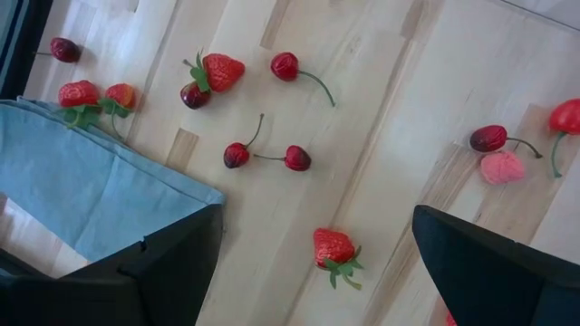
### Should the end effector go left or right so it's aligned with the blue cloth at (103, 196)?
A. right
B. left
B

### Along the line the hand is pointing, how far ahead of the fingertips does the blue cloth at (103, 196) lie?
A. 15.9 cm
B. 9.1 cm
A

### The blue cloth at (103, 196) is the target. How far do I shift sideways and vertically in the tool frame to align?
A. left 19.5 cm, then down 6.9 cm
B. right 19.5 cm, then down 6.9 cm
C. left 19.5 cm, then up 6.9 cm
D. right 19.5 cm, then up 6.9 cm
A

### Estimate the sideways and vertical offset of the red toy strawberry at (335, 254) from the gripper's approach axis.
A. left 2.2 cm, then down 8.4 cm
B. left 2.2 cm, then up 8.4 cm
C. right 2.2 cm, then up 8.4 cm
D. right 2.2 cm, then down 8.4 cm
D

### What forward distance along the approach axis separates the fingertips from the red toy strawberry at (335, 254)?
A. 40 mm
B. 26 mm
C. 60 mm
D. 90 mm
D

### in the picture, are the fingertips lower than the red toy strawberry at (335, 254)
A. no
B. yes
A

